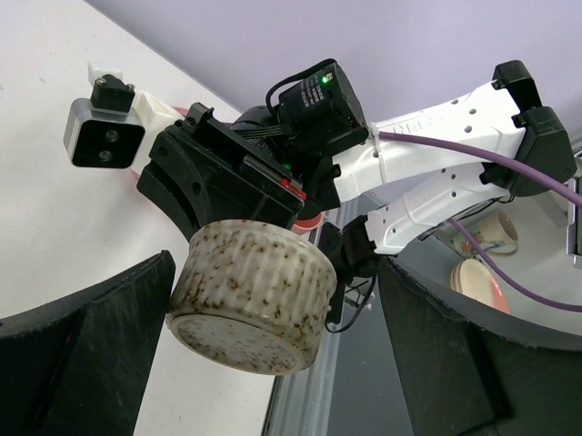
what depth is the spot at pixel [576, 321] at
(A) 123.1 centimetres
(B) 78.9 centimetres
(A)
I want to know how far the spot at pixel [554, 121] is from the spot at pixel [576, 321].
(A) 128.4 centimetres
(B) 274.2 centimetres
(A)
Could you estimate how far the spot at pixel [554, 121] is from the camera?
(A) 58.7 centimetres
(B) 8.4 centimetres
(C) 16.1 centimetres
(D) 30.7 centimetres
(D)
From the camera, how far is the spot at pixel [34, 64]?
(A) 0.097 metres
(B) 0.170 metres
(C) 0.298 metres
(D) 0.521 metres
(D)
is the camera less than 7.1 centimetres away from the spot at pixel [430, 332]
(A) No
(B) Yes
(A)
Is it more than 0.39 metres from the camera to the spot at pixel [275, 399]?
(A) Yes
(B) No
(A)
